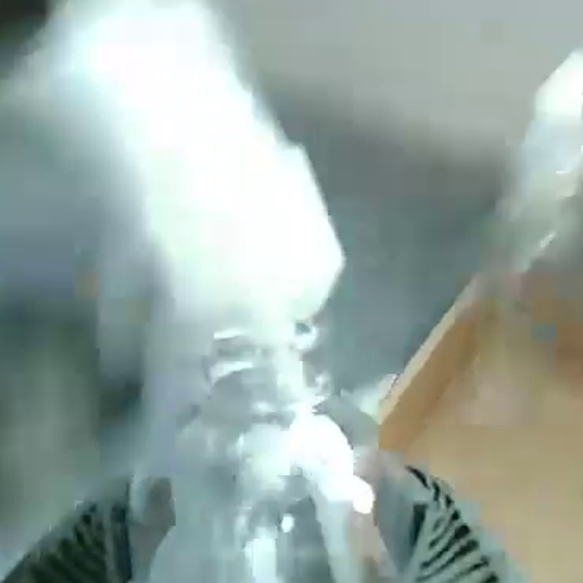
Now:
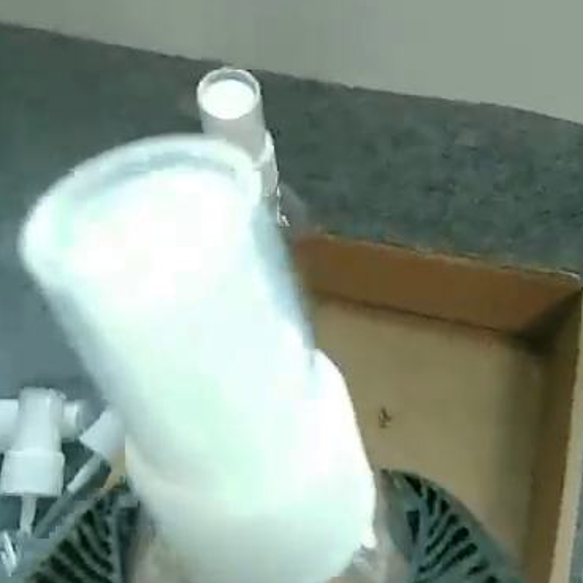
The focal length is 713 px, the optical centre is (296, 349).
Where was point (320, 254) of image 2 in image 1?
[537, 326]
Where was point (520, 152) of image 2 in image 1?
out of view
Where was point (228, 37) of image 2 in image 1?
[458, 164]
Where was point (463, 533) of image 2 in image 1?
on the gripper
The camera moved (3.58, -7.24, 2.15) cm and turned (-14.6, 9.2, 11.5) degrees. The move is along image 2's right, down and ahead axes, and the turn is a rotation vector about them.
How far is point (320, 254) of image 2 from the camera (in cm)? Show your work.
Match in image 1: (537, 326)
Lens distortion: small
Corrected for the turn = (537, 326) rotated by (14.6, -9.2, -11.5) degrees = (396, 106)
Shift in y = 106 − 254 = -148 px
Pixels from centre = 106 − 349 = -243 px
Depth = (focal length × move down − pixels from centre × move ahead) / shift = (713 × (-7.24) − (-243) × 2.15) / (-148) = (-5162.12 − (-522.45)) / (-148) = -4639.67 / (-148) = 31.3 cm
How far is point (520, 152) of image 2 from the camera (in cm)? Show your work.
Match in image 1: out of view, so can't triangulate
Estimated depth ≈ 38.2 cm
